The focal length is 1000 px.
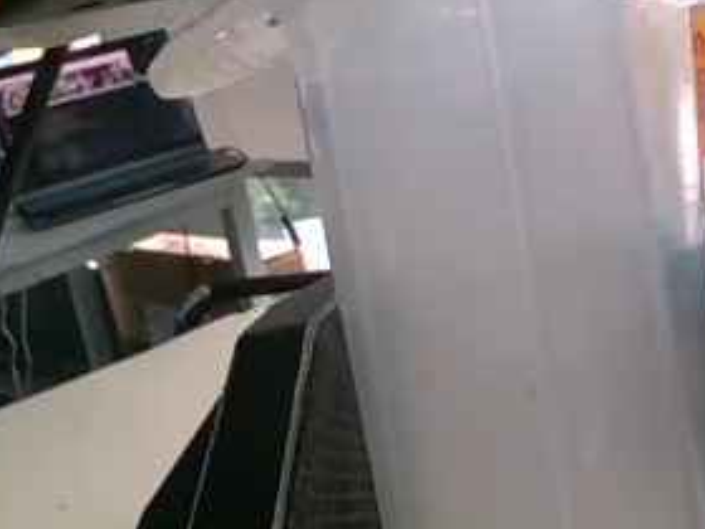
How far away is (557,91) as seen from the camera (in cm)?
7.5

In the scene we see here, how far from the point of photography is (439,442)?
0.081 m

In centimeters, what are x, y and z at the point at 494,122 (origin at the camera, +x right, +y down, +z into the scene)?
(1.1, -1.1, 7.5)

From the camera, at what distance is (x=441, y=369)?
0.260 feet

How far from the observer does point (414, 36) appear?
76 millimetres

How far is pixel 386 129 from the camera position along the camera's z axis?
0.079 meters

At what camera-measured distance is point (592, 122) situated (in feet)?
0.248

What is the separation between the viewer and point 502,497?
8.0 cm

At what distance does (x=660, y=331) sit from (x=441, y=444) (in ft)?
0.065

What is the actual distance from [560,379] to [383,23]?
0.102 ft

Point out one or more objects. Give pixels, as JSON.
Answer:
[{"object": "clear barrel", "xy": [519, 379]}]

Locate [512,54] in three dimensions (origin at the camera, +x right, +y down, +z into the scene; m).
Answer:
(0.012, -0.016, 0.075)

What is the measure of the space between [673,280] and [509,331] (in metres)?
0.014

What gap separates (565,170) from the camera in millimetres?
75
